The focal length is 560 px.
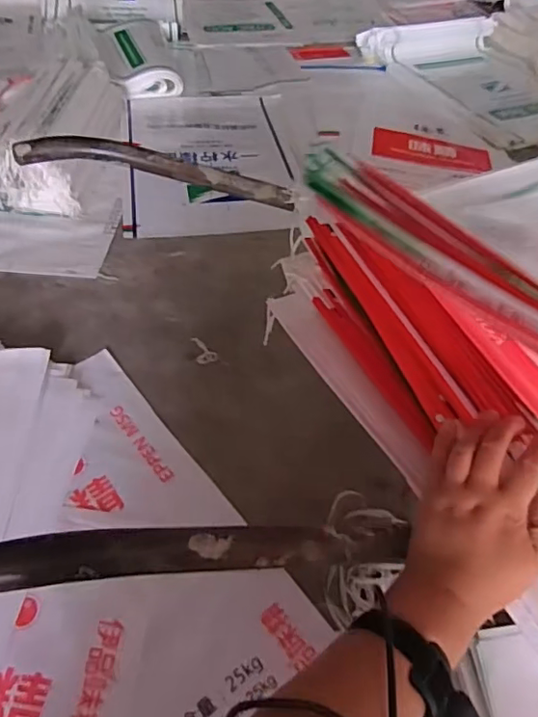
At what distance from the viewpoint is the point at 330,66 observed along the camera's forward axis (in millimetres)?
2164

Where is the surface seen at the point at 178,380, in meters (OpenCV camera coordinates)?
(-0.173, 0.037, 1.082)

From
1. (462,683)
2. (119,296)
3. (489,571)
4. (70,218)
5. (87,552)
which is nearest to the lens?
(87,552)

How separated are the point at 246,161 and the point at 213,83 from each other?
1.936 ft

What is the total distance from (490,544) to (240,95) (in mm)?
1845

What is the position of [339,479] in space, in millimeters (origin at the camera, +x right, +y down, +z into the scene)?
(120, 200, 972)

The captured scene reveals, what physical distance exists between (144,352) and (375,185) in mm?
670

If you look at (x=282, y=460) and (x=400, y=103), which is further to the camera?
(x=400, y=103)

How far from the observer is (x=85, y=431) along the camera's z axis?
99.3cm

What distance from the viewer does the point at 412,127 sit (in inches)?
72.31

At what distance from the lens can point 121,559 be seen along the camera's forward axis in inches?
15.82

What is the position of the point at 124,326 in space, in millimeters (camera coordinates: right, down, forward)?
(-299, -71, 1163)

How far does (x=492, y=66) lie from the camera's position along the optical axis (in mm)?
2261

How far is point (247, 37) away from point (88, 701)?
2.484 metres

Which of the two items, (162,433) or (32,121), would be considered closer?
(162,433)

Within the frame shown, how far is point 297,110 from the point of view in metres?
1.820

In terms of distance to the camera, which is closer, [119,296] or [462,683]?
[462,683]

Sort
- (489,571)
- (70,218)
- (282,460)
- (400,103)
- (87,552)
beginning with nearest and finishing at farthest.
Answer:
(87,552), (489,571), (282,460), (70,218), (400,103)

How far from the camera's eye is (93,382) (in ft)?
3.474

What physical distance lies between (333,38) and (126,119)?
1309 mm

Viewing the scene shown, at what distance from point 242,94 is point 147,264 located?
984mm

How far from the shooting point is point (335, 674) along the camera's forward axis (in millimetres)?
397

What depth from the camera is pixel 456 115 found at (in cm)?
187.3
